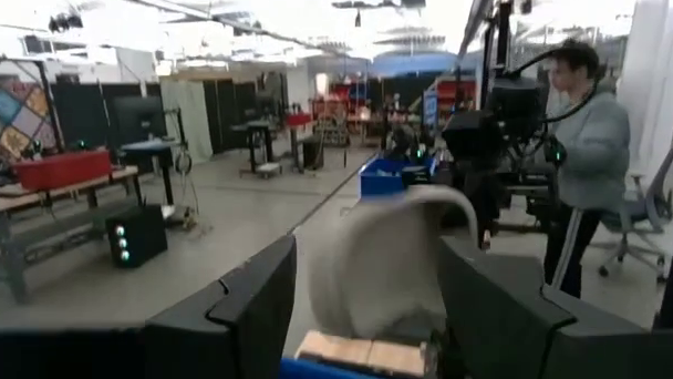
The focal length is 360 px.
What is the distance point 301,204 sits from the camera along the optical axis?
4764mm

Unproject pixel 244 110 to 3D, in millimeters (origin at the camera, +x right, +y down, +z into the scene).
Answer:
(-1576, -1349, 6146)

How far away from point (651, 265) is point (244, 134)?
5.64 m

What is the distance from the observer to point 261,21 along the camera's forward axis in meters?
5.46

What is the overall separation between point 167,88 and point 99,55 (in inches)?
37.04

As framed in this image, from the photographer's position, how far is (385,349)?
95.4cm

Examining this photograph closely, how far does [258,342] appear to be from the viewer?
0.07 m

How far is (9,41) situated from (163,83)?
174.2 cm

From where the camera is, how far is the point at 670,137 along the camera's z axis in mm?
3505

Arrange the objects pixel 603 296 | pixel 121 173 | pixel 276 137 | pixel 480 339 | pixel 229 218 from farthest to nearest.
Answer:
pixel 276 137
pixel 229 218
pixel 121 173
pixel 603 296
pixel 480 339

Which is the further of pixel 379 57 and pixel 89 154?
pixel 379 57

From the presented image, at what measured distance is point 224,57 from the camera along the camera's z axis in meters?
5.87

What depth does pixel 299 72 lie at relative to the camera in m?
5.84

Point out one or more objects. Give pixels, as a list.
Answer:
- person [589, 146]

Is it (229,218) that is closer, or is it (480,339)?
(480,339)

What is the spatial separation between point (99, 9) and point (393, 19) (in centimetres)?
404.5

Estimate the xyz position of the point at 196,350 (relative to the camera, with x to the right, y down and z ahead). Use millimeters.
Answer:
(-18, 20, 45)

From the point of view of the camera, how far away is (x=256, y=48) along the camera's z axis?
5.79 metres
